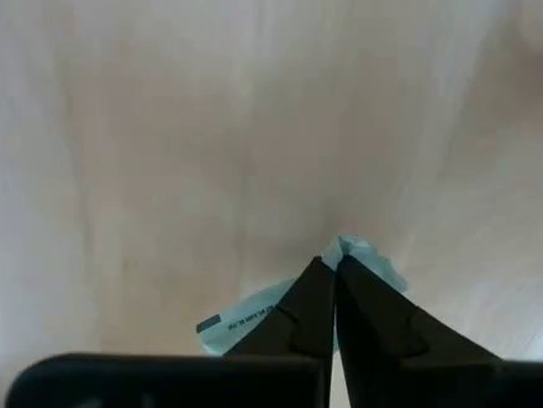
> Estimate how far from the lens the surface at (32,88) is. I need it in centimetres.
9.8
> Estimate how far from the lens the surface at (473,370) is. I need it in centimetres.
3.4
> Estimate how far from the lens the surface at (66,323) is. I need it in centimetres.
13.6
> Estimate how far from the lens the surface at (489,51) is. I need it in centimetres.
8.3
> Estimate how far from the lens the surface at (443,219) is. I need it in centimetres.
10.3
> Estimate how far from the lens the surface at (20,230) is. I need it in centimetres.
11.9
> From this vantage point, how far off is the surface at (430,76)? I need it in centimetres.
8.7
